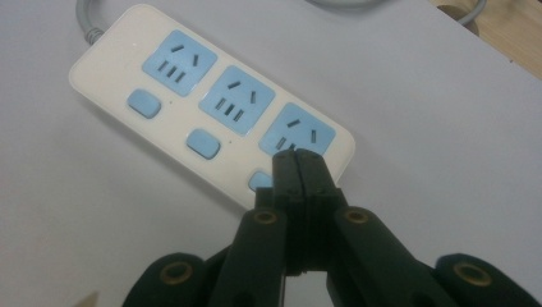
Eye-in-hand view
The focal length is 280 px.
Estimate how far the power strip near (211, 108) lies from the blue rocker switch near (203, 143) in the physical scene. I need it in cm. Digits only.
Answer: 2.2
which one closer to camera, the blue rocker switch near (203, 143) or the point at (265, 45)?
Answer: blue rocker switch near (203, 143)
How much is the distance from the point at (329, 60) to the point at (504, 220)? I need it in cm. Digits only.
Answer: 16.4
